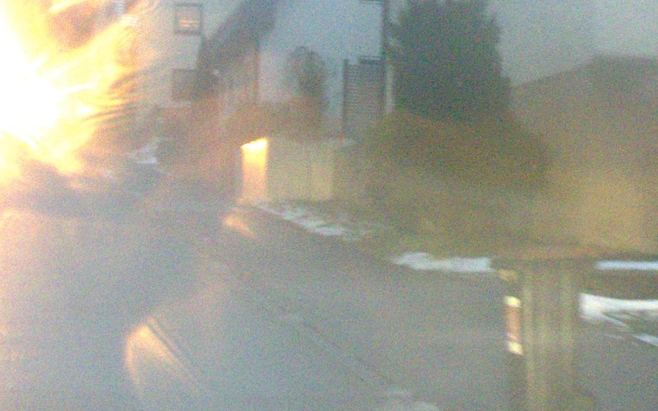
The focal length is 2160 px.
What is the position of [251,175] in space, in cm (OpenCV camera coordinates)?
(-179, -68, 4968)

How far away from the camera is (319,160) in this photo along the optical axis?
43.3 m

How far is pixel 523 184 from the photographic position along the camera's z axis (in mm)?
26869

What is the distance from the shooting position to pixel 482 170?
2656cm

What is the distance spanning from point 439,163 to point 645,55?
2844mm

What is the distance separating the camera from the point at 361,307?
801 inches

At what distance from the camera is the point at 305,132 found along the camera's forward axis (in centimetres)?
4349

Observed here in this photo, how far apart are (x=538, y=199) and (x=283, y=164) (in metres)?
16.8

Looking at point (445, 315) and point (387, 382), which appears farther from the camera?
point (445, 315)

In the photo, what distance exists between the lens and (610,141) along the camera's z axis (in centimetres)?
2626

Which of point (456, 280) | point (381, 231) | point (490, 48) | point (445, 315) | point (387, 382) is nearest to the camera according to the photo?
point (387, 382)

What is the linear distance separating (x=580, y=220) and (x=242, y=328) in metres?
9.84

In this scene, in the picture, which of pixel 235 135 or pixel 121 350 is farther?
pixel 235 135

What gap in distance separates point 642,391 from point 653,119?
42.6 feet

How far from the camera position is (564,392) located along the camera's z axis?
1110 centimetres

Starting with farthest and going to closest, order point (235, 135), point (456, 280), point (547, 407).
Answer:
1. point (235, 135)
2. point (456, 280)
3. point (547, 407)

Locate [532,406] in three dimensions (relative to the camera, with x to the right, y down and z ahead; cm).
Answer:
(105, 103, 1121)

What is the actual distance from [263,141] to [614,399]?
37780 millimetres

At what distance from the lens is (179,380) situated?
1433cm

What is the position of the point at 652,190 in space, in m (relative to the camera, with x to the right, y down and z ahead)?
(3.94, -0.18, 26.35)

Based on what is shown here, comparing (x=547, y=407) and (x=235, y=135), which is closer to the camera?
(x=547, y=407)

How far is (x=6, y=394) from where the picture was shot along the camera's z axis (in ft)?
43.7

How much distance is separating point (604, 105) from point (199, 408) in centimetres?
1451
